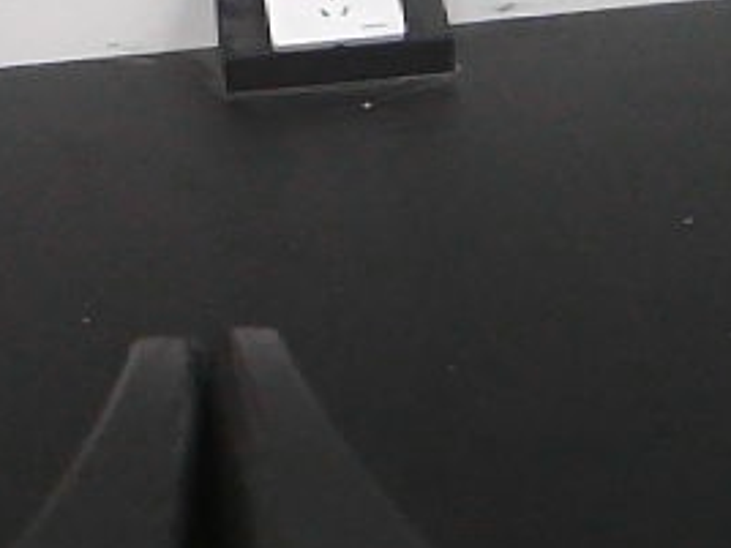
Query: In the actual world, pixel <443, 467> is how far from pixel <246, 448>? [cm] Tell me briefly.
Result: It comes to 41.6cm.
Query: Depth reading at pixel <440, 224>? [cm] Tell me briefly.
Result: Its depth is about 67.1cm.
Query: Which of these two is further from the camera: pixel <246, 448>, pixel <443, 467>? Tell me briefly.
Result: Pixel <443, 467> is more distant.
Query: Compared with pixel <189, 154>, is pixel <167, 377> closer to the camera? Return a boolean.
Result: True
